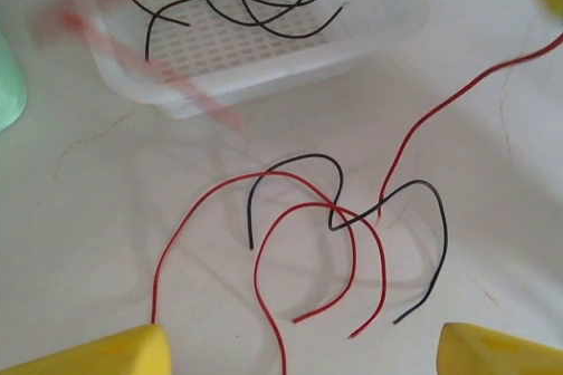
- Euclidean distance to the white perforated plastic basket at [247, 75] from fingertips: 24.4 centimetres
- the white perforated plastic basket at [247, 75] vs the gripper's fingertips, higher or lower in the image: higher
